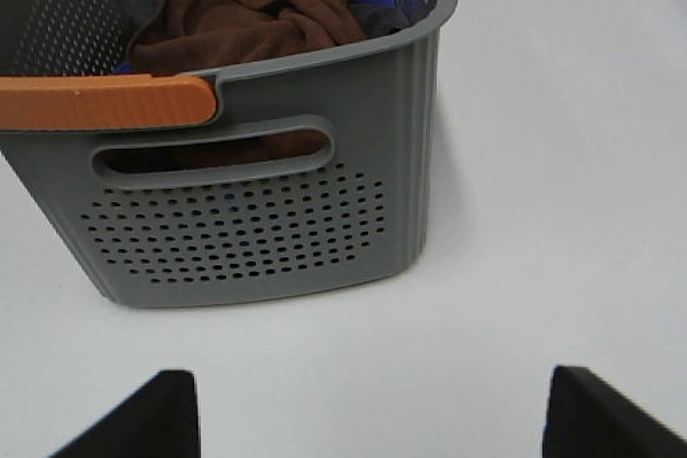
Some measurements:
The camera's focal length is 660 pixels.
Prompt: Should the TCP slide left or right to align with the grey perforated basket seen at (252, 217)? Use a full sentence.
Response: Aligning the TCP with the grey perforated basket seen at (252, 217) requires a shift to the left.

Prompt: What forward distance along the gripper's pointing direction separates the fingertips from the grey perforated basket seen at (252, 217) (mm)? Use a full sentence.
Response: The remaining forward travel before the fingers are even with the grey perforated basket seen at (252, 217) is 258 millimeters.

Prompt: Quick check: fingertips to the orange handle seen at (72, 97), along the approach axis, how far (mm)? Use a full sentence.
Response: For the fingertips to be even with the orange handle seen at (72, 97), the arm must advance 202 millimeters.

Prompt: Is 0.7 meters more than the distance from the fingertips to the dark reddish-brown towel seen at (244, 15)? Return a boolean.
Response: true

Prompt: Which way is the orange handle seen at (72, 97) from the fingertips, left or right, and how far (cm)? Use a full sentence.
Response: The lateral offset of the orange handle seen at (72, 97) from the gripper fingertips is 13.0 centimeters to the left.

